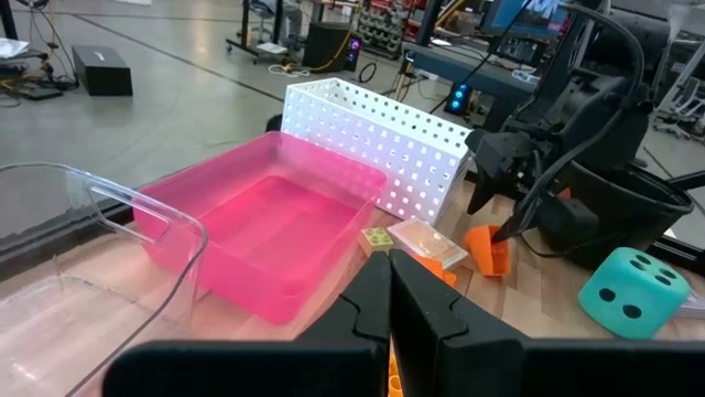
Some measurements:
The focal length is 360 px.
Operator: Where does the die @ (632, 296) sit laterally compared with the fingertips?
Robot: right by 303 millimetres
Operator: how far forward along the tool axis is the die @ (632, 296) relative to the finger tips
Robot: 244 millimetres
